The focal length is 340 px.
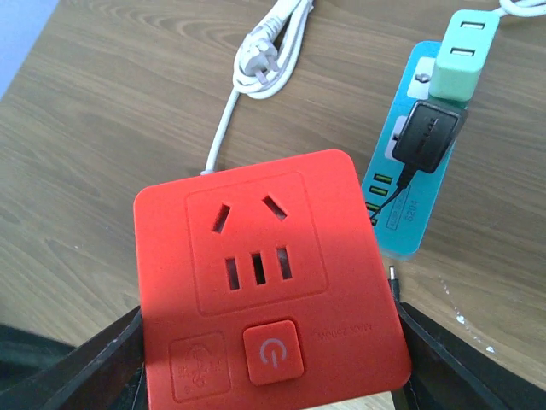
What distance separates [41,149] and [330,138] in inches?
13.62

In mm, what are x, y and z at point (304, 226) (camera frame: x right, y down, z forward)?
(7, 5, 83)

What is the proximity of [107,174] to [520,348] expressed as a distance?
15.10 inches

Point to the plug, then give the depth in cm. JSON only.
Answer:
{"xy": [429, 137], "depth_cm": 17.9}

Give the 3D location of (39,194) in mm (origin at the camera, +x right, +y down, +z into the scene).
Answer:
(-269, -14, 378)

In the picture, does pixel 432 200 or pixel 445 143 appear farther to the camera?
pixel 432 200

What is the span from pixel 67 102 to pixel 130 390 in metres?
0.425

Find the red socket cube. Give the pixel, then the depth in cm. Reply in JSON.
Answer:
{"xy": [264, 256], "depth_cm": 8.1}

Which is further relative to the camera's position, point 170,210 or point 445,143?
point 445,143

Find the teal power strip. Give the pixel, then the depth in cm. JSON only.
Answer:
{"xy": [399, 213], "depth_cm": 22.3}

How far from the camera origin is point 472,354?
6.2 cm

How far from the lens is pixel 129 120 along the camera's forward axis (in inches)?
14.27

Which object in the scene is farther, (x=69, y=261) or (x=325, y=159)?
(x=69, y=261)

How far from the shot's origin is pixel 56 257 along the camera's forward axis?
1.139ft

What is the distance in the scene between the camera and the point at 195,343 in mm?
76

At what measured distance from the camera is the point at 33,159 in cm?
39.6

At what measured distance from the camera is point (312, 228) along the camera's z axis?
8.2cm

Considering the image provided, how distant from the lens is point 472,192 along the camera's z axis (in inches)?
9.45

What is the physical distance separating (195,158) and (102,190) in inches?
4.42

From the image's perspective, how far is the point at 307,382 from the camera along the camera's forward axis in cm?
7.3
